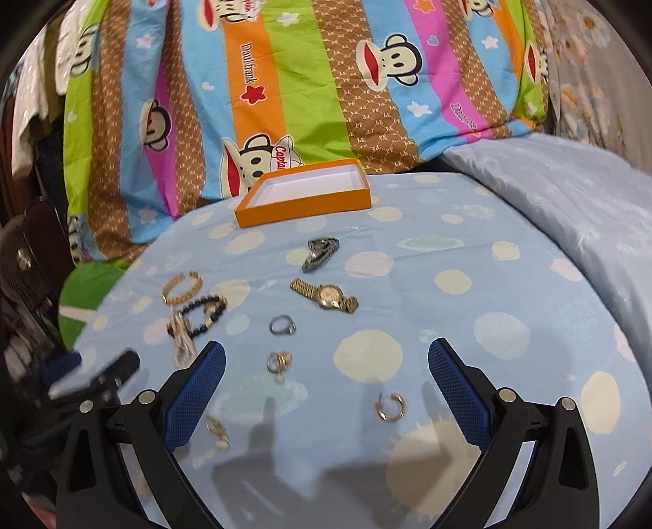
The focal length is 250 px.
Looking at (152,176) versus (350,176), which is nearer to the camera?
(350,176)

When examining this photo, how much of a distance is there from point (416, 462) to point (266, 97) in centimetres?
74.5

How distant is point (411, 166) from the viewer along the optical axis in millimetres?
509

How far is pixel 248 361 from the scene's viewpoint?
183 mm

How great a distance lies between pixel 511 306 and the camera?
0.171 metres

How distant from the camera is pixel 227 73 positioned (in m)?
0.489

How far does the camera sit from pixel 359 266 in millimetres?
253

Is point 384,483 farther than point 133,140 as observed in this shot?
No

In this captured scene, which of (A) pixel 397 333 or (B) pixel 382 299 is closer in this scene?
(A) pixel 397 333

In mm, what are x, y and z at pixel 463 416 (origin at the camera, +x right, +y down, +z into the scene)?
(49, 52, 71)

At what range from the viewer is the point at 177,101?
538 millimetres

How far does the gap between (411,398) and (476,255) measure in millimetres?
170

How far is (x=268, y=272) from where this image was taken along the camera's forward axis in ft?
0.893

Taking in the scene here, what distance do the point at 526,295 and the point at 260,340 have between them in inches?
9.41

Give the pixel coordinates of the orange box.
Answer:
[304, 194]

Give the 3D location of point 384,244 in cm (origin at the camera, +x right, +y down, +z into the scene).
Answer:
(6.4, -3.3, 27.6)

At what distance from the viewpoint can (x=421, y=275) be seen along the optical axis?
0.738ft

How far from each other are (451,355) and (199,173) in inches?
28.04
